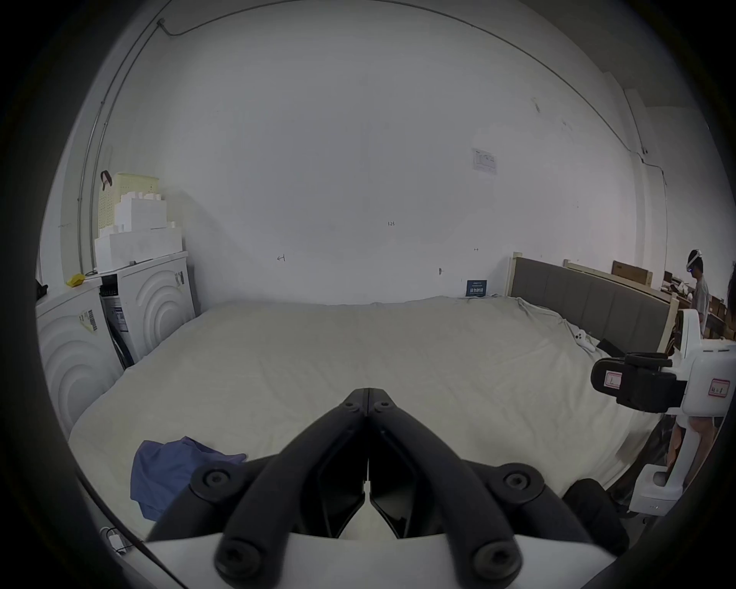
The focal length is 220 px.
- How far from the camera would you say the spot at (521, 329) is?
- I'd estimate 0.85 m.
- How far away does the spot at (451, 275) sit from the point where this was shot?
- 1.38 m from the camera.
- Please compute the straight-line distance between the spot at (288, 268) and the spot at (406, 288).
- About 0.73 m.
- Is the spot at (373, 255) in excess of 0.92 m from the lens? True or false?
- true
- I'd like the distance from the camera to the spot at (334, 272).
- I'd estimate 1.26 m.
- How far is the spot at (359, 242) from me, looking through this camera?
- The spot at (359, 242) sits about 1.24 m away.
